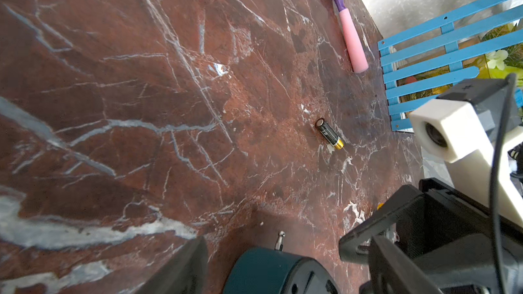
| camera-to-battery distance (cm) | 26.2 |
| the battery lateral position vs fingertips (cm; positive means left) | -4.2 |
